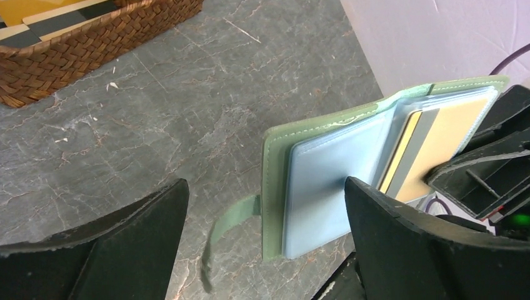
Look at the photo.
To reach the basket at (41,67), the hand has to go left.
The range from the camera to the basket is 19.6 cm.
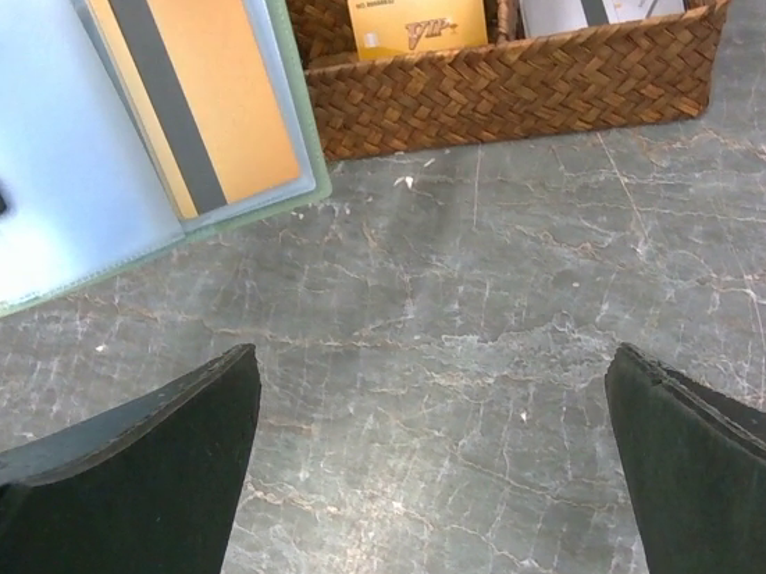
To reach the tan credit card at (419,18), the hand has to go left.
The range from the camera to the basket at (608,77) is 31.3 cm.
